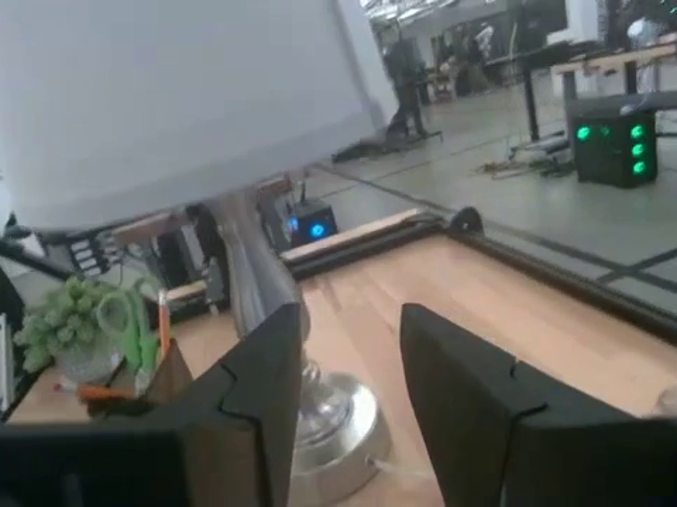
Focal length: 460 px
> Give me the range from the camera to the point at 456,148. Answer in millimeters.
roughly 4394 millimeters
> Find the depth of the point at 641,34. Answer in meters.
roughly 2.718 meters
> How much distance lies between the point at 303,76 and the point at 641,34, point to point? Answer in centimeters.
roughly 329.0 centimeters
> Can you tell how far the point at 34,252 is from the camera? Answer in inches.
roughly 27.3 inches
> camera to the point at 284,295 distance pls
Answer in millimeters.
roughly 335 millimeters
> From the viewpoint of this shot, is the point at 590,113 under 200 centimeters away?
nope
